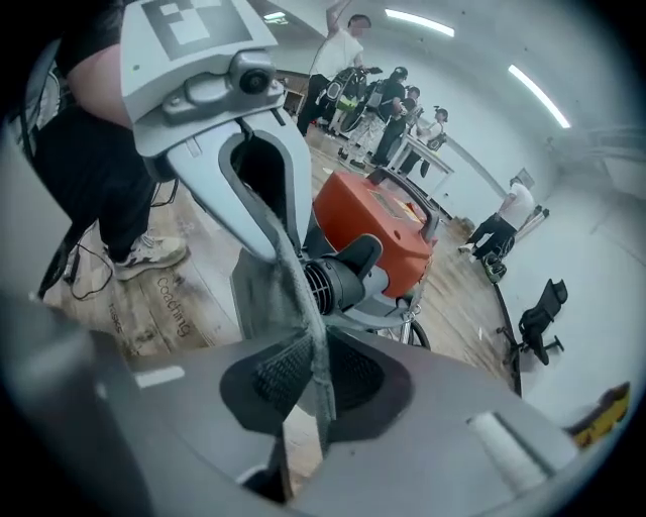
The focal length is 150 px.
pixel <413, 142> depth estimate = 1.65 m
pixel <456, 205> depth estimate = 3.02 m
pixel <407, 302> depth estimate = 0.21 m
